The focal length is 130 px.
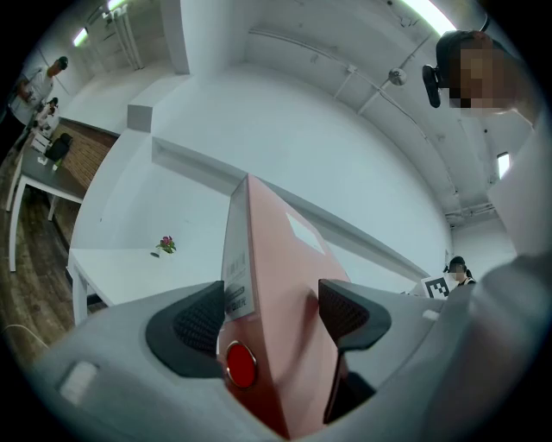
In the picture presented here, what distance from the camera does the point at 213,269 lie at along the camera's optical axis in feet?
2.693

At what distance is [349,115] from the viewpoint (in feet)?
4.312

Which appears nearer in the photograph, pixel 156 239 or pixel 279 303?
pixel 279 303

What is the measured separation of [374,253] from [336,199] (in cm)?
80.5

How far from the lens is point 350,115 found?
1322 mm

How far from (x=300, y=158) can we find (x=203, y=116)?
2.990ft

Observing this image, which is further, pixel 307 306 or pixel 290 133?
pixel 290 133

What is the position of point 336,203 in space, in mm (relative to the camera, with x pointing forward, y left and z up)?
(943, -465, 119)

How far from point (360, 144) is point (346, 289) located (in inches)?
67.05

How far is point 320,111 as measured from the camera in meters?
1.175

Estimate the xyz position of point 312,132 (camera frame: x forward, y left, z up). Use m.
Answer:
(1.062, -0.340, 0.806)

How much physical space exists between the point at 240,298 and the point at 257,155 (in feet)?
3.143

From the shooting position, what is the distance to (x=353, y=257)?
1.094 m

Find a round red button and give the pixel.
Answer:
(241, 365)

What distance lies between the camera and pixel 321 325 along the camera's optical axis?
8.1cm

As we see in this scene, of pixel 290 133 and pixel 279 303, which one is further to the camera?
pixel 290 133

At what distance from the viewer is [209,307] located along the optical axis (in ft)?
0.201

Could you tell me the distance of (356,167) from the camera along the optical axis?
3.603 ft
